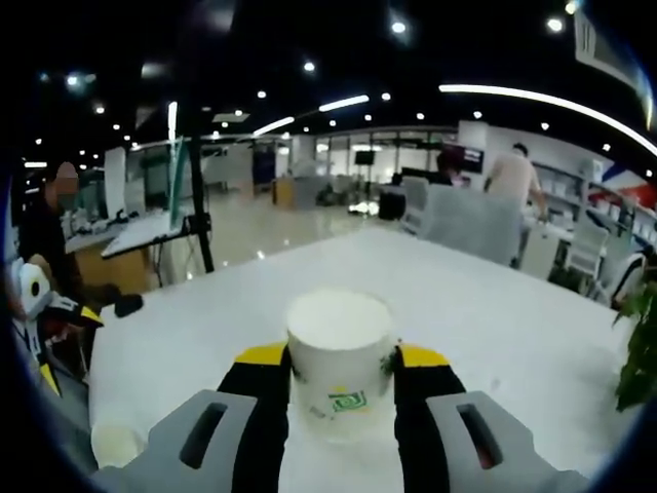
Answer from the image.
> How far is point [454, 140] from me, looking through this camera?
roughly 4210mm
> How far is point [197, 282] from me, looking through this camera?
roughly 502mm
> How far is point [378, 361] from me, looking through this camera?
roughly 86mm
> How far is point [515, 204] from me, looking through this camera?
roughly 629mm
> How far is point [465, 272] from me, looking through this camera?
roughly 623mm
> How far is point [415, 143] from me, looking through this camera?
roughly 4861mm
